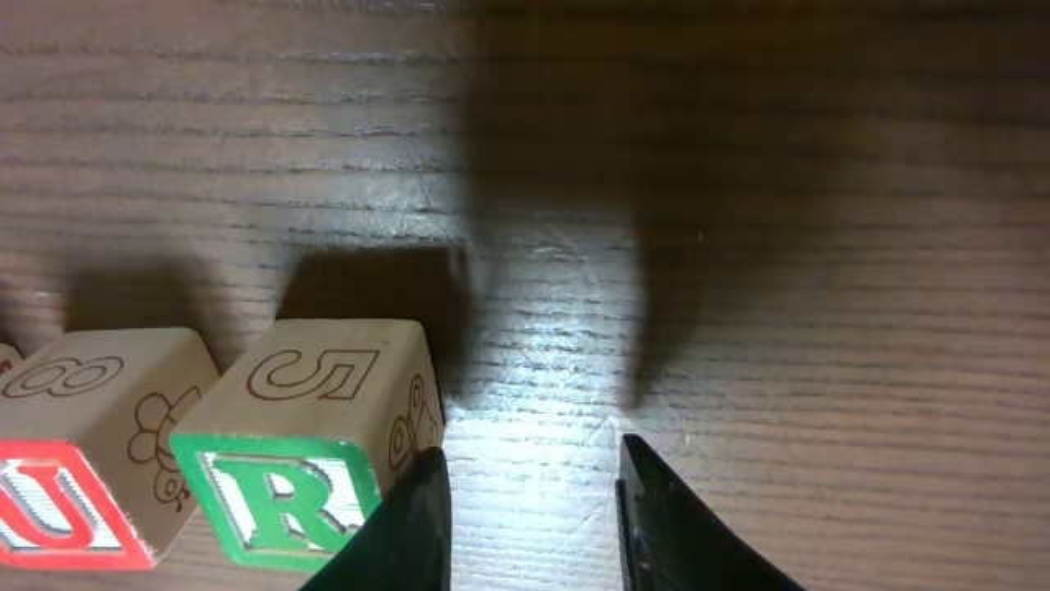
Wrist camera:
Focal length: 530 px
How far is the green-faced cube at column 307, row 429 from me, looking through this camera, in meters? 0.076 meters.
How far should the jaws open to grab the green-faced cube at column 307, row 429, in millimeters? 46 millimeters.
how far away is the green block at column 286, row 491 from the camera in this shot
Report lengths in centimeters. 7.9 centimeters.
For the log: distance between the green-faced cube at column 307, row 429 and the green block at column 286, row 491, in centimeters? 1.2 centimeters.
